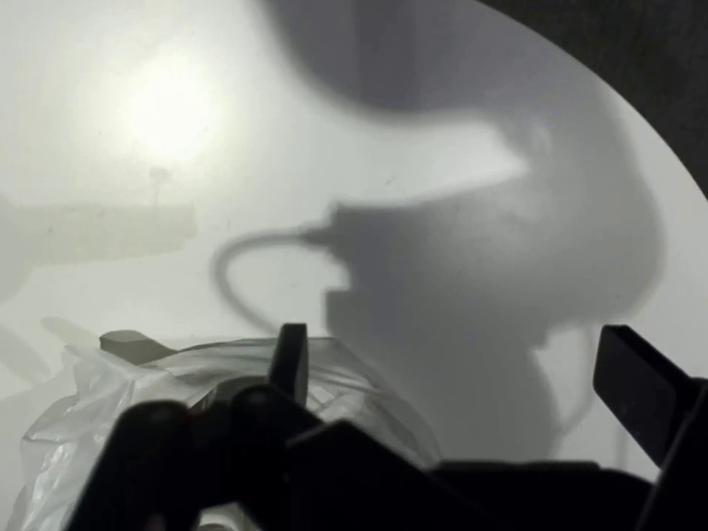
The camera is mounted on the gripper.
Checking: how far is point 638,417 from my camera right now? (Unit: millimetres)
137 millimetres
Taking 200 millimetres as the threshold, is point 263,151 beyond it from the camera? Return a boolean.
true
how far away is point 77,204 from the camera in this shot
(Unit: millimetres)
394 millimetres
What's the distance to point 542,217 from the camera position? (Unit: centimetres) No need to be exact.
45 centimetres
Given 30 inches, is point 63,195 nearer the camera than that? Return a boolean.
true
